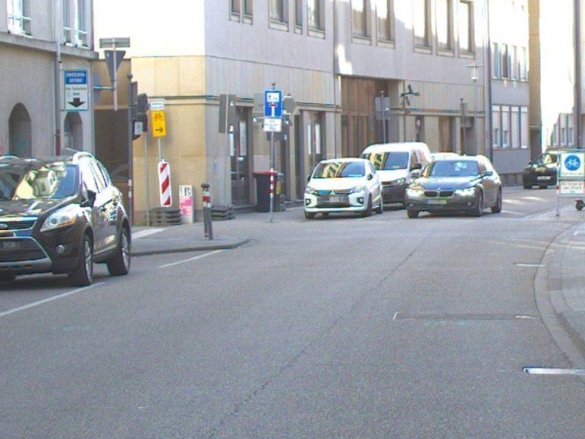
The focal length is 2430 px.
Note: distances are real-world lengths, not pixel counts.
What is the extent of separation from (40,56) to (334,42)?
98.5 ft

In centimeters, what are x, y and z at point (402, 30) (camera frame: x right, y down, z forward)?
(361, -613, 7930)

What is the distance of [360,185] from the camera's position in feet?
199

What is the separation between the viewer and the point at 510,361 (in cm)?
1886

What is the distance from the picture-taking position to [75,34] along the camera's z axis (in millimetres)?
44037

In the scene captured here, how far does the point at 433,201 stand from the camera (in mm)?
57731

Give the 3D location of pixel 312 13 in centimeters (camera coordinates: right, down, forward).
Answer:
(54, -572, 6801)

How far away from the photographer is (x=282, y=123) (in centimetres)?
5762

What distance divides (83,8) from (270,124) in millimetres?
19798

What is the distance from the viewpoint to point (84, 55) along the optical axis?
44115mm

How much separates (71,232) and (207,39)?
95.7ft

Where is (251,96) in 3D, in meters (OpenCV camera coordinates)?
(-1.00, -2.97, 59.56)

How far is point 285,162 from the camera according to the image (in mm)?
65040

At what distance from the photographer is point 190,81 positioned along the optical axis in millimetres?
59235

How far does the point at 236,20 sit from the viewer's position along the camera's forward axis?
59881 millimetres
